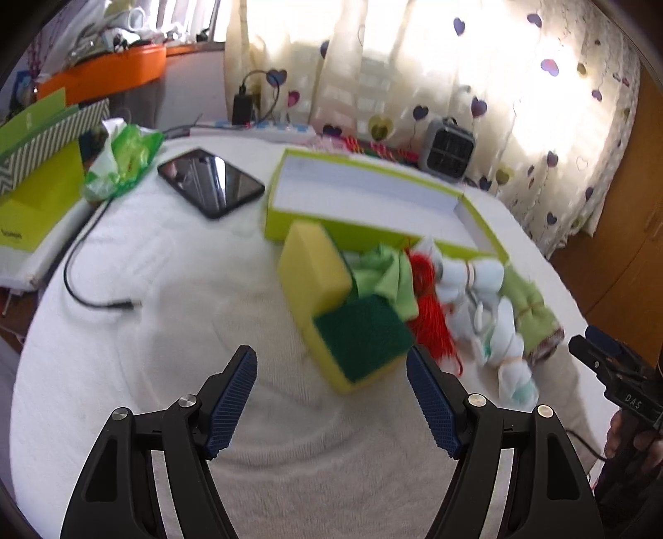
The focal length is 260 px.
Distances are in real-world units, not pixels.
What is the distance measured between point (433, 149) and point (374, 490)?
0.560 m

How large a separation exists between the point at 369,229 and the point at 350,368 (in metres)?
0.127

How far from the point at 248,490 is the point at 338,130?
0.646 meters

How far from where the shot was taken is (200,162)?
27.7 cm

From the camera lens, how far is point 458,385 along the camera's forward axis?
80 millimetres

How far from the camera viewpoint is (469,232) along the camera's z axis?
1.072 ft

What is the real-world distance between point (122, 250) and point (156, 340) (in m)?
0.109

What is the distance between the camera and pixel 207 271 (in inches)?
7.44

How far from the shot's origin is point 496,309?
0.226 metres

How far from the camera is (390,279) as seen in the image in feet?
0.591

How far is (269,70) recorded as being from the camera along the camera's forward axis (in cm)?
37.0

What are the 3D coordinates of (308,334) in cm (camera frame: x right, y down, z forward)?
(-1.5, 3.4, 16.4)

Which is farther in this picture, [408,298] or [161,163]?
[161,163]

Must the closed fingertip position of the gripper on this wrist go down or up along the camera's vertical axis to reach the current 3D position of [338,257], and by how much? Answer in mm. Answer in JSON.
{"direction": "up", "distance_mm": 51}

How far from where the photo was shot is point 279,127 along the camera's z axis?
17.25 inches

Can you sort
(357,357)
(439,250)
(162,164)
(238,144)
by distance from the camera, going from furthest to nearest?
(238,144) → (162,164) → (439,250) → (357,357)

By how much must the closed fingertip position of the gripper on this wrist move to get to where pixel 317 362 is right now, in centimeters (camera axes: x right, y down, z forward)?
(-0.8, 1.8, 3.0)

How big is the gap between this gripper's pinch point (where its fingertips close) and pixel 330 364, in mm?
21

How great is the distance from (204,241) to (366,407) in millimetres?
190

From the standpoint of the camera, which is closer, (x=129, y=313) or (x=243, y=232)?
(x=129, y=313)

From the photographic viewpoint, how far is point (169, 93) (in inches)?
15.08

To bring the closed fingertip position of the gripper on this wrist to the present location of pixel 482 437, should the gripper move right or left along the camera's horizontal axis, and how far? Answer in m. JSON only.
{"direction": "right", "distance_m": 0.044}

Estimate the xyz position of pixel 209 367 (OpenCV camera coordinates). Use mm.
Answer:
(-75, 54, 141)

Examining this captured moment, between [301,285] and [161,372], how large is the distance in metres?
0.110

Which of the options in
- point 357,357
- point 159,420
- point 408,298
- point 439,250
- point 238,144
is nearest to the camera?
point 159,420

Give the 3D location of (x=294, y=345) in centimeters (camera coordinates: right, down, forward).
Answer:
(-2.4, 4.3, 16.7)

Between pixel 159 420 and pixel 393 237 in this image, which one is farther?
pixel 393 237
